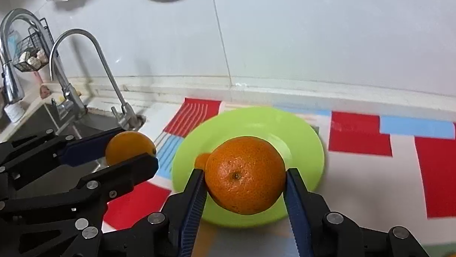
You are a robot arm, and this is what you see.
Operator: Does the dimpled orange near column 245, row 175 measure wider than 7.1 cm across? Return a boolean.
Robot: False
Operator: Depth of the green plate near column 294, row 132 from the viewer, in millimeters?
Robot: 344
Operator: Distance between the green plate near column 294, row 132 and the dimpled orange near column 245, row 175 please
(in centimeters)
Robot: 25.5
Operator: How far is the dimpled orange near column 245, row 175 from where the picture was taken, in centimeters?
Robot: 9.9
